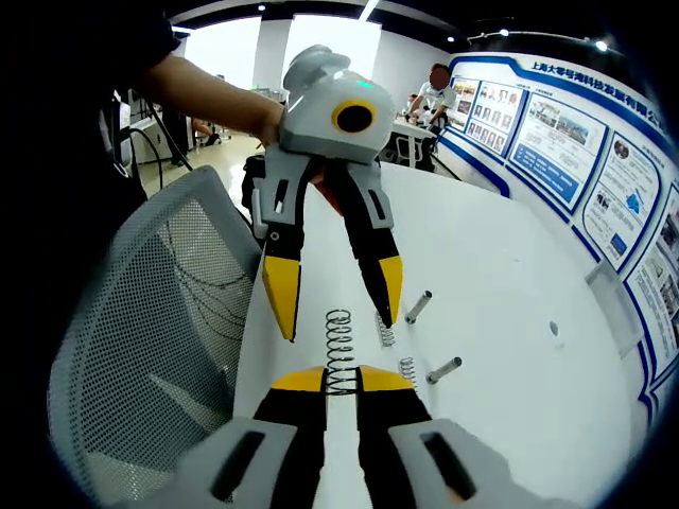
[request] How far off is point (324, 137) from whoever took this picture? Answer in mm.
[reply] 134 mm
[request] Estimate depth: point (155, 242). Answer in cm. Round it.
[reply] 18 cm
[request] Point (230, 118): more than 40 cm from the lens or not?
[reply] no
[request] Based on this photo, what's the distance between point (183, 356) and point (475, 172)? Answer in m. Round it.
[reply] 3.67 m
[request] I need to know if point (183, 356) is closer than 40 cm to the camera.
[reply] yes
